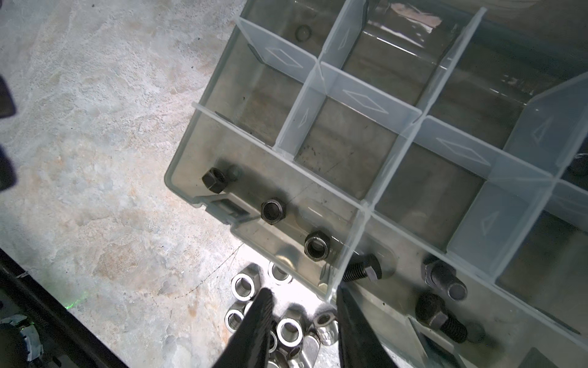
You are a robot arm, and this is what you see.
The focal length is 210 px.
Since the black screw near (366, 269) won't move, the black nut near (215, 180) must go to the right in the image to meet it.
In this shot, the vertical image direction of the black screw with respect to the black nut is down.
